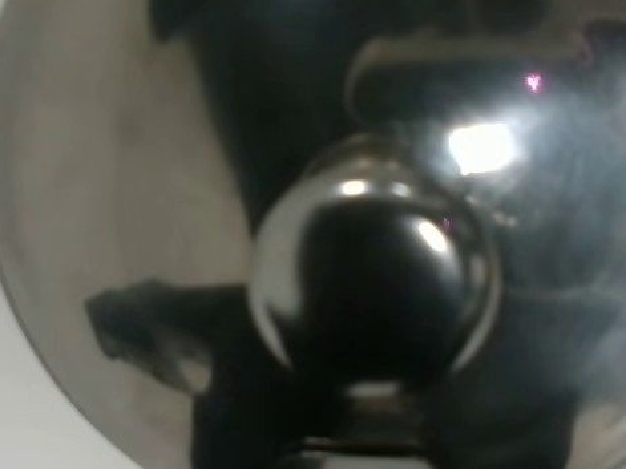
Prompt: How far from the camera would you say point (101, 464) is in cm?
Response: 31.0 centimeters

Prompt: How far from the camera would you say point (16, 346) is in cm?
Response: 30.2 centimeters

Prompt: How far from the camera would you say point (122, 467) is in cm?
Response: 30.6 centimeters

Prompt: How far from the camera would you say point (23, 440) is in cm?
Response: 31.9 centimeters

